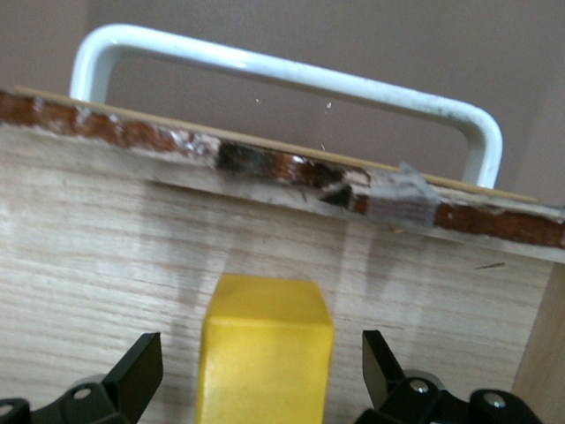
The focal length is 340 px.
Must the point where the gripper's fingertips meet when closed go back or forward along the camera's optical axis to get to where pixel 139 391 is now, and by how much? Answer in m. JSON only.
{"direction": "back", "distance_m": 0.038}

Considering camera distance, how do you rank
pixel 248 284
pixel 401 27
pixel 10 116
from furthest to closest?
1. pixel 401 27
2. pixel 248 284
3. pixel 10 116

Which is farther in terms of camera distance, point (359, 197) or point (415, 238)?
point (415, 238)

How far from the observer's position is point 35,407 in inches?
6.93

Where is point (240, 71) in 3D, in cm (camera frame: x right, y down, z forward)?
(-1.6, -5.1, 12.2)

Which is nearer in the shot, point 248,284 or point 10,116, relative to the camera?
point 10,116

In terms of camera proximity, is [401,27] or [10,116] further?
[401,27]

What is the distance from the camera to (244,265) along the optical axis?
0.551 feet

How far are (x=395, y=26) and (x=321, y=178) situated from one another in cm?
20.1

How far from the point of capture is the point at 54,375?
174 mm

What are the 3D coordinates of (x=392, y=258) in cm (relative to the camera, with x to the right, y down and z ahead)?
(5.4, 2.2, 17.1)

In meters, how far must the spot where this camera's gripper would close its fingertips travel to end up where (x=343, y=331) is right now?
0.044

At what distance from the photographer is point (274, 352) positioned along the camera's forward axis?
0.407 feet

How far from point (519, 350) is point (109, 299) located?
218 millimetres

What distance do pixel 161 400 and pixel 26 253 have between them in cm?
10.0

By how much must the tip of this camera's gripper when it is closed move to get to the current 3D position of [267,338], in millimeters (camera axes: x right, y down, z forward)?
(4, -15, -41)

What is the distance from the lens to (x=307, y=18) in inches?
9.62

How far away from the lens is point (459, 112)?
127 mm

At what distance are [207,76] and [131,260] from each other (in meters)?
0.151

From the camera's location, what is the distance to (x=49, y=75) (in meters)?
0.246

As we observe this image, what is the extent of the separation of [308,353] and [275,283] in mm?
44

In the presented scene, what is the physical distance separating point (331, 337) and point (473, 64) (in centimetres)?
24.1

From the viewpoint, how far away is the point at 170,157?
92 mm

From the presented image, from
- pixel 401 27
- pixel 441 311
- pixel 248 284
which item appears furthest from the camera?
pixel 401 27

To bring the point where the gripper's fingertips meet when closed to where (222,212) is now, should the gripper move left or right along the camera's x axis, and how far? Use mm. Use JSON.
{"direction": "left", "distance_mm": 19}

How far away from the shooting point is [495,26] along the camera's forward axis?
0.823 feet

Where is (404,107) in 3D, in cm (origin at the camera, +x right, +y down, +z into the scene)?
(4.5, -3.9, 12.7)
